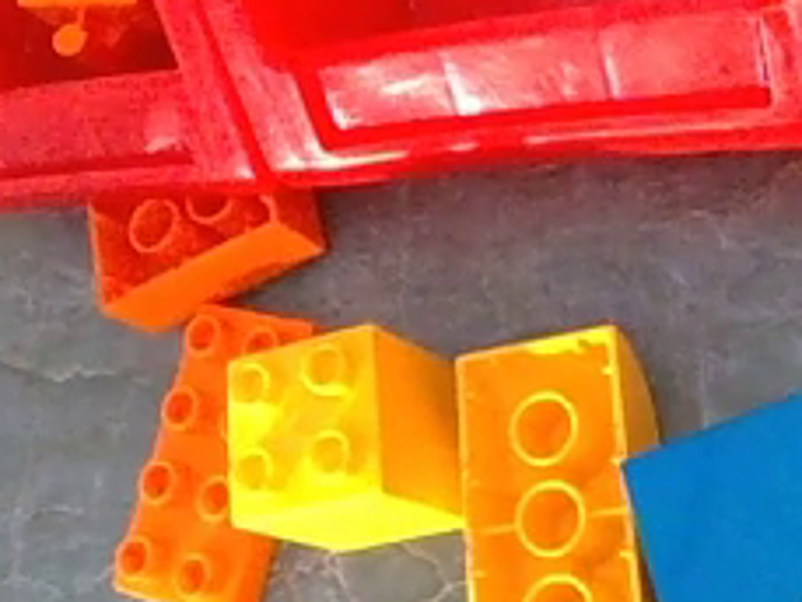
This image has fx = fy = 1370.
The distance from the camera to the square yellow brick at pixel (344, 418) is 24cm.
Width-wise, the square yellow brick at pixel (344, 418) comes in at 4cm.
